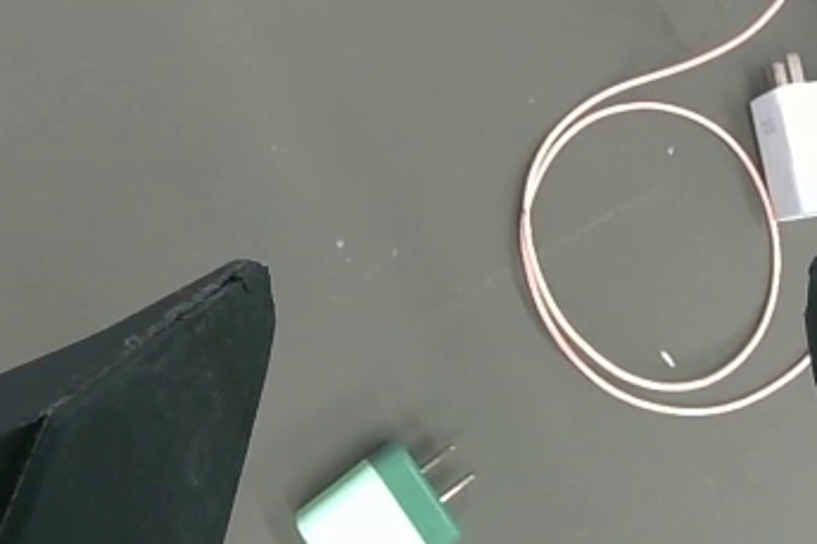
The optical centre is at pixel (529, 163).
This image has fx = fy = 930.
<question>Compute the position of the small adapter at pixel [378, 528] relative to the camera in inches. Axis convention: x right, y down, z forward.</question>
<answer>[-2.1, 5.0, 12.5]</answer>
